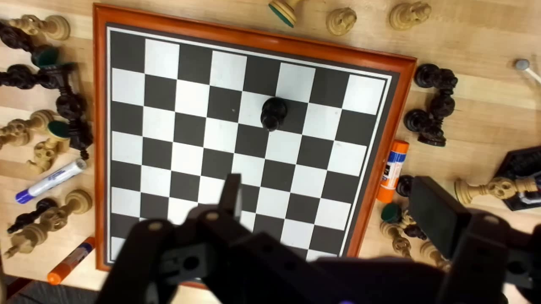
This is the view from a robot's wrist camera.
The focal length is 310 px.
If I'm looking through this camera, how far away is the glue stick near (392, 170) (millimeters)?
Estimated at 385 mm.
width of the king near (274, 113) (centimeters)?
Just about 3.0 cm.
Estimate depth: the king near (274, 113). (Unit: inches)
Maybe 13.6 in.
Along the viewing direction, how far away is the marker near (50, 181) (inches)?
Maybe 17.0 in.
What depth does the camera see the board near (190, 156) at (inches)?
It's about 15.8 in away.
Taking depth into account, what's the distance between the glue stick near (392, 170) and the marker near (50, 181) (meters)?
Roughly 0.459 m in a straight line.
